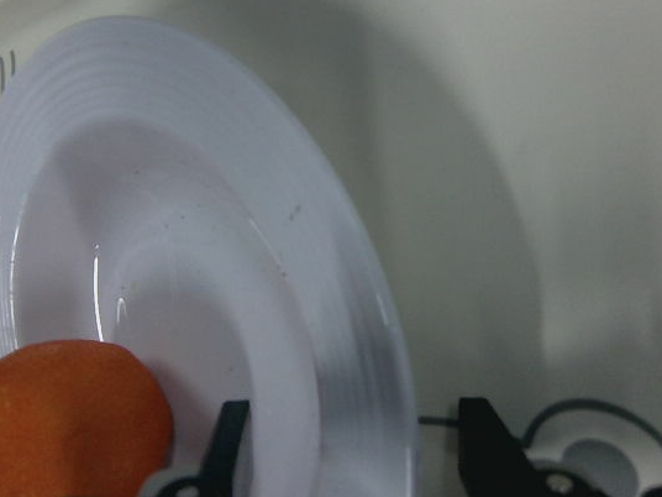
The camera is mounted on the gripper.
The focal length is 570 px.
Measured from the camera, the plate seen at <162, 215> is 21.2cm away.
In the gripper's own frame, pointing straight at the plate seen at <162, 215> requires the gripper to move up.
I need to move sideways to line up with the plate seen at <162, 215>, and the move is 6.7cm left.
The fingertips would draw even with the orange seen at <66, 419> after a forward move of 1.8cm.
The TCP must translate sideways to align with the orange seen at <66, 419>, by 8.8cm left.
